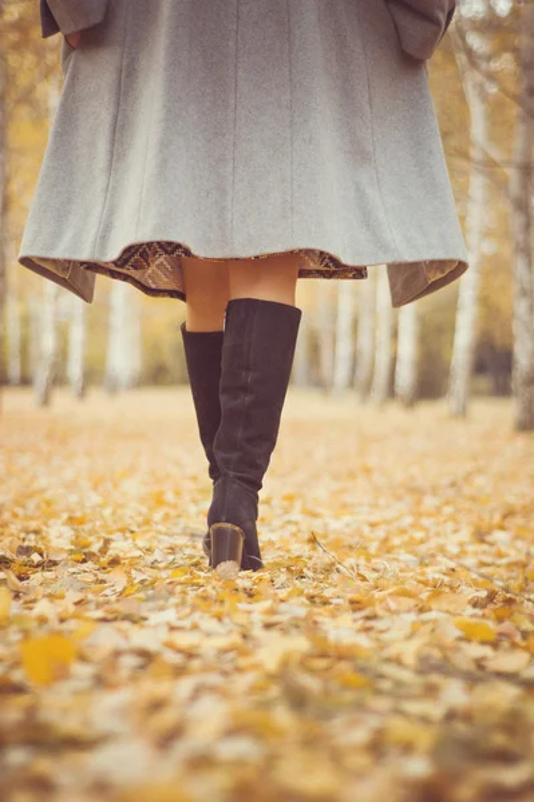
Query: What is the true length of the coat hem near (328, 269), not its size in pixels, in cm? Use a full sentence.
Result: From one end to the other, the coat hem near (328, 269) is roughly 78.5 cm.
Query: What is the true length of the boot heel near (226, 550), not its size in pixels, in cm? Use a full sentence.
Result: From one end to the other, the boot heel near (226, 550) is roughly 8.6 cm.
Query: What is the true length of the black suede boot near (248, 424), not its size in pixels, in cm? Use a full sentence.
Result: From one end to the other, the black suede boot near (248, 424) is roughly 45.2 cm.
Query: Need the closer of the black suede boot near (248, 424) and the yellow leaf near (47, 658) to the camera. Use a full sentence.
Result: Of the black suede boot near (248, 424) and the yellow leaf near (47, 658), the lower depth value goes to the yellow leaf.
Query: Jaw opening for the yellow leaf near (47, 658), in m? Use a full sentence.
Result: The yellow leaf near (47, 658) has a width of 0.054 m.
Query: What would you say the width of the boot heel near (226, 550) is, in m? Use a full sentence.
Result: Width-wise, the boot heel near (226, 550) comes in at 0.050 m.
